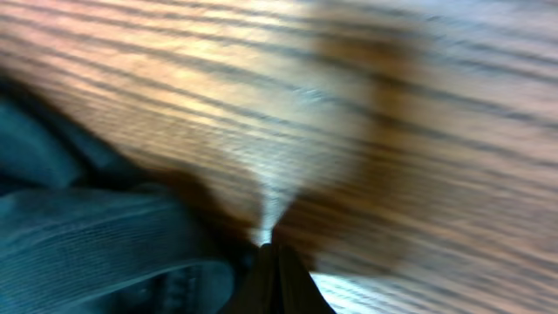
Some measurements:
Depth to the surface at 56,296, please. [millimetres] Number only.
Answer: 72
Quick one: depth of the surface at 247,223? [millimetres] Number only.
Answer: 98
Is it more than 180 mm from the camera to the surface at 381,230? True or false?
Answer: false
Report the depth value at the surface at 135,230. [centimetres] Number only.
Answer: 8.4
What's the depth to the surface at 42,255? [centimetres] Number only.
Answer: 7.4
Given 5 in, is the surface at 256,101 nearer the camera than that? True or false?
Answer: true
